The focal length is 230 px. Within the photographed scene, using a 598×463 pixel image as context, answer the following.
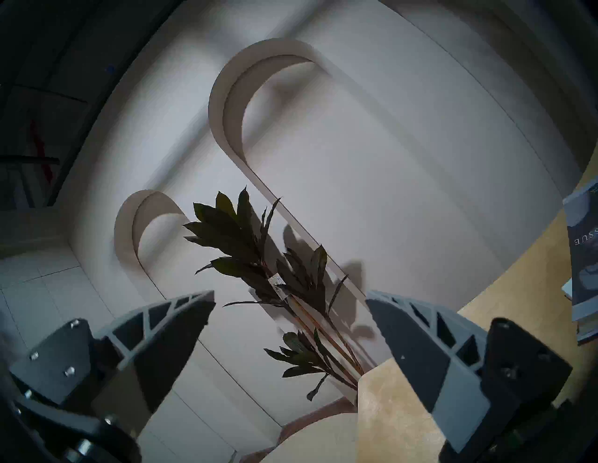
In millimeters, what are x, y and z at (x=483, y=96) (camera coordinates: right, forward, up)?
(1001, 977, 708)

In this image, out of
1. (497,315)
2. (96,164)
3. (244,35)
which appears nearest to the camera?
(497,315)

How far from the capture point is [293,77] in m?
1.386

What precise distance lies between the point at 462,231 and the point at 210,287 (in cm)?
175.1

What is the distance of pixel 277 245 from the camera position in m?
1.330

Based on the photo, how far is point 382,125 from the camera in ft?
4.239

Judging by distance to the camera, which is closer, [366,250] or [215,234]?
[215,234]

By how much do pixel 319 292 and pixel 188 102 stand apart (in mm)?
1415

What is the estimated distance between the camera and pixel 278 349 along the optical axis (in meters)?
1.616

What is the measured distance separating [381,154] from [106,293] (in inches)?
94.03

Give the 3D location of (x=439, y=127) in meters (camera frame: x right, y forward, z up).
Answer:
(0.752, 1.065, 0.529)

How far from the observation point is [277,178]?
1.489 metres

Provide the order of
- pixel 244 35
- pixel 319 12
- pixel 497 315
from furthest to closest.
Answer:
pixel 244 35
pixel 319 12
pixel 497 315

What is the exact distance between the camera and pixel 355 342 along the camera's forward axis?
1286mm

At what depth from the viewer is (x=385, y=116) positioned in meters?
1.185

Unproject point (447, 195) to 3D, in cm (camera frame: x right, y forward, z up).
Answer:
(90.2, 124.6, 20.2)

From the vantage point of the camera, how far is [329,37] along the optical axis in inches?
44.59

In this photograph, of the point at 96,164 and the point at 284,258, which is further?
the point at 96,164

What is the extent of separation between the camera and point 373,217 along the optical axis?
4.503ft

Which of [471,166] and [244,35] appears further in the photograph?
[244,35]

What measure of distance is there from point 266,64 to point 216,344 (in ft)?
6.945

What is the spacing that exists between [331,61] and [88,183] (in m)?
2.091

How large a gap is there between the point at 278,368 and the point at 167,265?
1.196m
